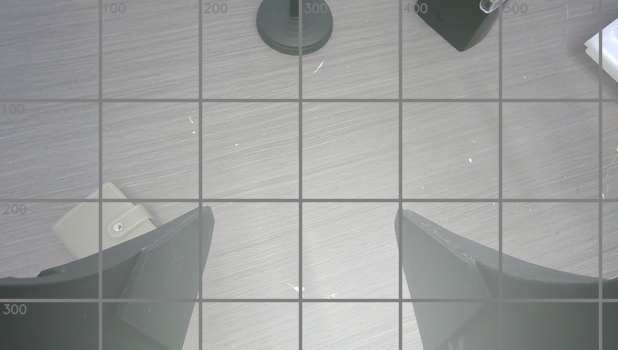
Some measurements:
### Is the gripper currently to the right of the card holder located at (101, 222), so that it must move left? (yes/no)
Yes

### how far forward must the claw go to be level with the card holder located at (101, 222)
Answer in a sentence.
The approach-axis offset between the TCP and the card holder located at (101, 222) is 9.6 centimeters.

